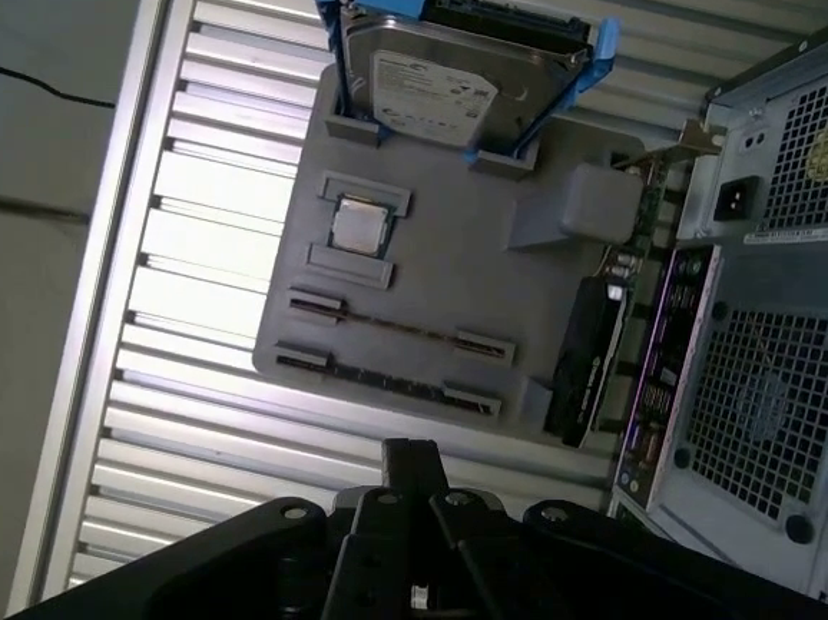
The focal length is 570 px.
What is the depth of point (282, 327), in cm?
36.4
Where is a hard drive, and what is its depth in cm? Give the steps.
Location: (457, 69)
Endpoints: (330, 31), (575, 96)
Size in the image = sqrt((575 - 330)**2 + (96 - 31)**2) = 253 px
Physical size ~ 10.9 cm
Depth = focal length * physical size / size in the image = 570 * 10.9 / 253 = 24.6 cm
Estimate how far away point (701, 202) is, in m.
0.360
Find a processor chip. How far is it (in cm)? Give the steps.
Location: (361, 222)
Endpoints: (334, 220), (387, 233)
Size in the image = sqrt((387 - 334)**2 + (233 - 220)**2) = 55 px
Physical size ~ 3.4 cm
Depth = focal length * physical size / size in the image = 570 * 3.4 / 55 = 35.2 cm
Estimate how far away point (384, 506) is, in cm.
10.7
